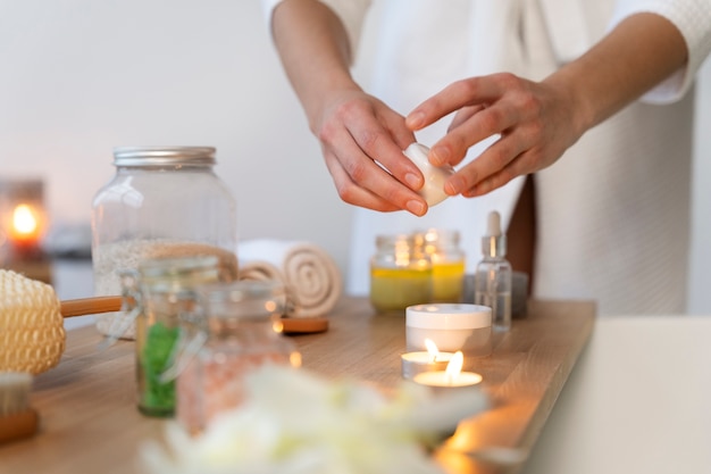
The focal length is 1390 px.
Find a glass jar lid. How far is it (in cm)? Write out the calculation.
Position in the image: (164, 156)
Edge pixels: (114, 156), (214, 156)
Span in pixels = 214 − 114 = 100 px
Real span ≈ 7.5 cm
Distance from the camera = focal length × real span ÷ span in pixels = 1390 × 7.5 ÷ 100 = 104.2 cm
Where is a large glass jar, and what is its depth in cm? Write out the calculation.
Position in the image: (160, 215)
Edge pixels: (94, 274), (215, 160)
Span in pixels = √((215 − 94)² + (274 − 160)²) = 166 px
Real span ≈ 12.7 cm
Distance from the camera = focal length × real span ÷ span in pixels = 1390 × 12.7 ÷ 166 = 106.3 cm
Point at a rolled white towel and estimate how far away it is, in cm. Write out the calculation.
Position in the image: (294, 273)
Edge pixels: (239, 243), (339, 297)
Span in pixels = √((339 − 239)² + (297 − 243)²) = 114 px
Real span ≈ 9.7 cm
Distance from the camera = focal length × real span ÷ span in pixels = 1390 × 9.7 ÷ 114 = 118.3 cm
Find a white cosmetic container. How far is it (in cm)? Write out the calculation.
Position in the image: (450, 327)
Edge pixels: (406, 323), (491, 332)
Span in pixels = √((491 − 406)² + (332 − 323)²) = 85 px
Real span ≈ 5.9 cm
Distance from the camera = focal length × real span ÷ span in pixels = 1390 × 5.9 ÷ 85 = 96.5 cm
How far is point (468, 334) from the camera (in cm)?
95.9
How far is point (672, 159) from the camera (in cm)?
154.2
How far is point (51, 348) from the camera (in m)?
0.902
